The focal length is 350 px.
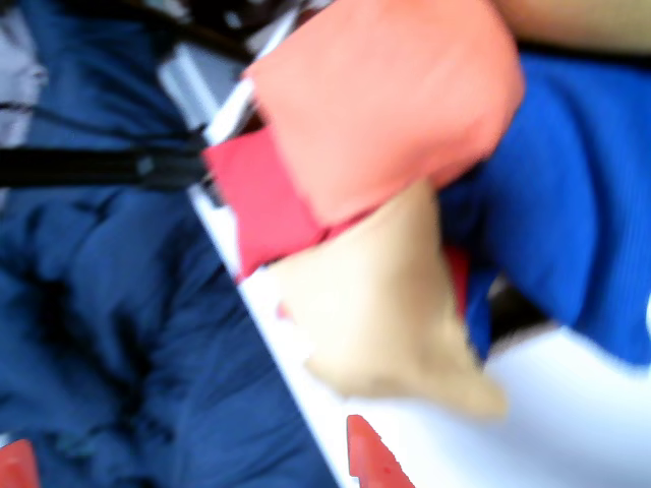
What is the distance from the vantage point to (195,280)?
0.425 m

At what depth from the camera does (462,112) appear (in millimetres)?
78

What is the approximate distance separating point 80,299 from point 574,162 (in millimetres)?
534

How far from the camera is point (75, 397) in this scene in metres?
0.421

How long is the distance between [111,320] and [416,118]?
47.8 cm

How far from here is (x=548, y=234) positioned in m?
0.103

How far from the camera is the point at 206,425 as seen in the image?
41.7cm

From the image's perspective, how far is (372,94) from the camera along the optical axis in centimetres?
8.5

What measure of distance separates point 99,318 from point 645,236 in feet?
1.711

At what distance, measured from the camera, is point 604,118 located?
91mm

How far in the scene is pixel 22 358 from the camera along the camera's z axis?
0.407 metres

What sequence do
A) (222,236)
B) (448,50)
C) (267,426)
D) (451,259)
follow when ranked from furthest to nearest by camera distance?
(267,426)
(222,236)
(451,259)
(448,50)

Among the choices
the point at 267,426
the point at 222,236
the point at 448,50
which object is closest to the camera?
the point at 448,50

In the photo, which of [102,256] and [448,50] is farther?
[102,256]

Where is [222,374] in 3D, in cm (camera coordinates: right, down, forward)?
(-11.7, 14.5, 40.8)

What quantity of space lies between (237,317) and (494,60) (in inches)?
14.78

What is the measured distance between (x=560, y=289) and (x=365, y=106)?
7.6 centimetres

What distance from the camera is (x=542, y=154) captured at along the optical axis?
10.2cm

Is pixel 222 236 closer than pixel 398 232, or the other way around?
pixel 398 232

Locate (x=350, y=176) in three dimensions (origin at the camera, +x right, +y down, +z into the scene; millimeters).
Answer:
(8, -21, 100)

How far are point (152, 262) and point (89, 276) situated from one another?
9.6 cm

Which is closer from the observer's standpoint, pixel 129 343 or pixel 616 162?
pixel 616 162

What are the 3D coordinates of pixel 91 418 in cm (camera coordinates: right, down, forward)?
(-28.5, 20.8, 43.2)
